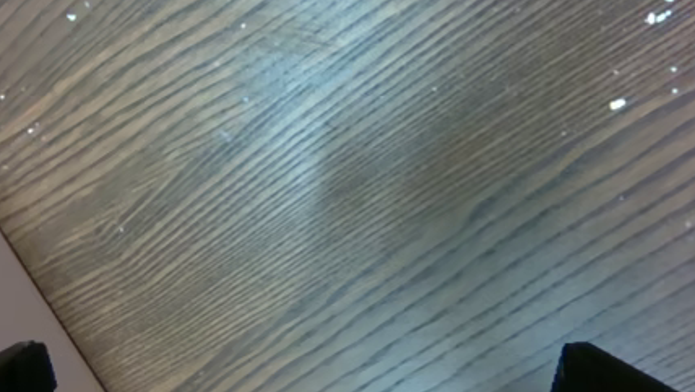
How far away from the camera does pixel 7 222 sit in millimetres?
276

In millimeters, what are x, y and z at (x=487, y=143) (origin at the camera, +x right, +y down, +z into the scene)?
(64, -24, 249)

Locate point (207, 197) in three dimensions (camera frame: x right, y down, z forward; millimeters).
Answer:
(-72, 1, 264)

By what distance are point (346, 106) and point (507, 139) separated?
75mm

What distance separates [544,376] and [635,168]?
0.108 meters

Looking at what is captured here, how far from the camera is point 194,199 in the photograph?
265 millimetres

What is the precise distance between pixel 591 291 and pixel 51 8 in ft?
0.979

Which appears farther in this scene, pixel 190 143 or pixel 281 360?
pixel 281 360

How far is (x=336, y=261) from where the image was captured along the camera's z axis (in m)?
0.266

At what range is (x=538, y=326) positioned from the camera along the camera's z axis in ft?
0.870

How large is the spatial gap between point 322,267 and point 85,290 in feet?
0.440

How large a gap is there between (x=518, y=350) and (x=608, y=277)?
0.054 metres

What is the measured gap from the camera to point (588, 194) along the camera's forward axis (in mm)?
250

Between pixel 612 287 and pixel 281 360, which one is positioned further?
pixel 281 360

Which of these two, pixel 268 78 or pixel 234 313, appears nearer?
pixel 268 78

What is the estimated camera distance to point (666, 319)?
0.260 meters

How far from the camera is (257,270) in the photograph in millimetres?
270

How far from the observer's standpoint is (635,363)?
265 mm

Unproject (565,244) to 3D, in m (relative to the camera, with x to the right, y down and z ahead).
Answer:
(0.100, 0.022, 0.256)

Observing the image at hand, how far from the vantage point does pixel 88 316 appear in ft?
0.932
